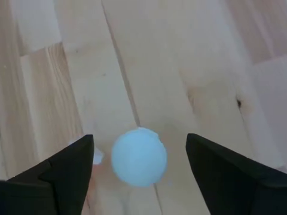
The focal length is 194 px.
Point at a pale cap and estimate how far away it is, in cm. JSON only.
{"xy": [137, 156], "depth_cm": 8.4}
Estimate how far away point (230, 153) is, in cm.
7.9
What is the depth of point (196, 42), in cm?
15.2
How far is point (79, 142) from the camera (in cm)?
9.3
